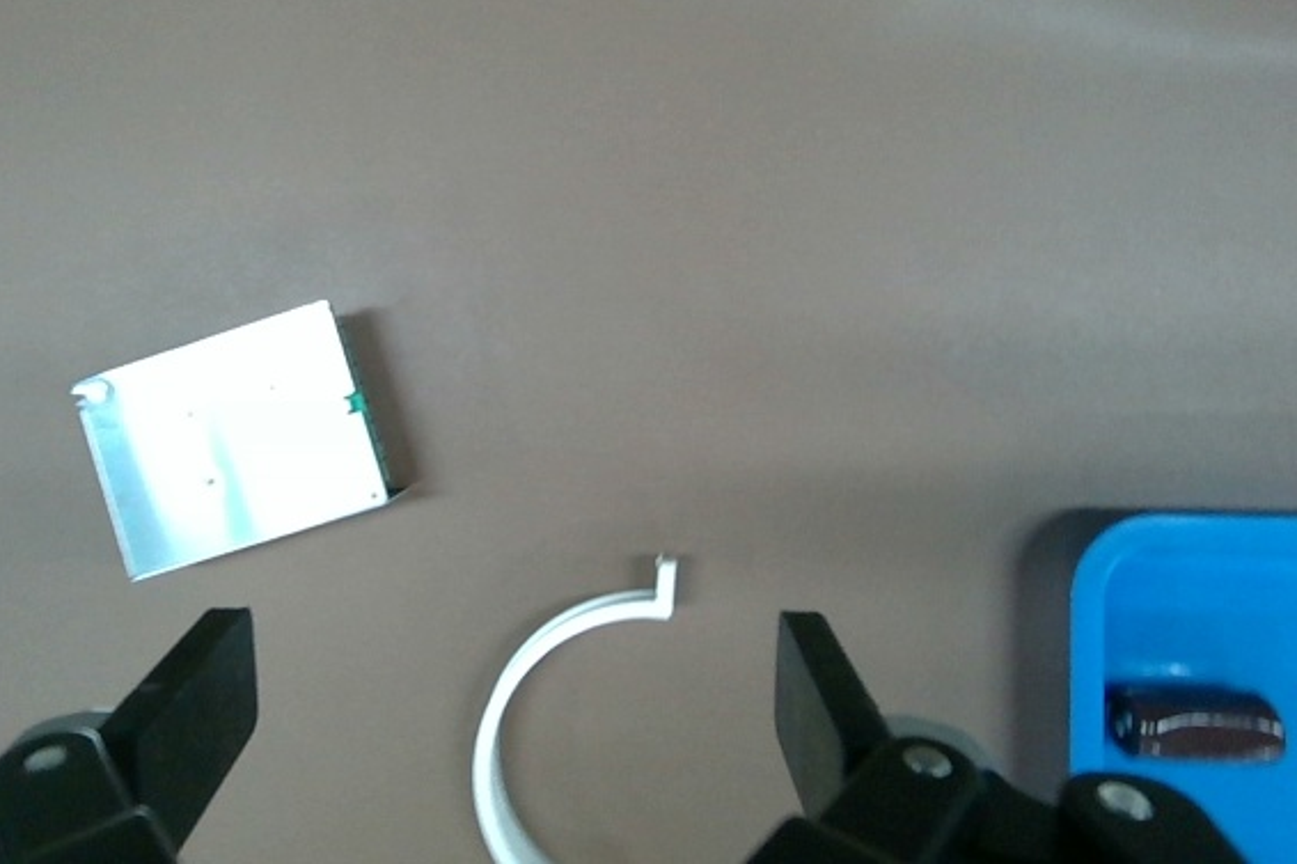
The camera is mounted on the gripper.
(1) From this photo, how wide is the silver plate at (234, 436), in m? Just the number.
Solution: 0.133
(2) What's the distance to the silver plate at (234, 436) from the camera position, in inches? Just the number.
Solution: 16.2
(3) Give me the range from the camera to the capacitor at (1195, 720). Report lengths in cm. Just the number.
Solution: 38.9
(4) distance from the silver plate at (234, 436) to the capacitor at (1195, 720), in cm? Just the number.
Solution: 45.0
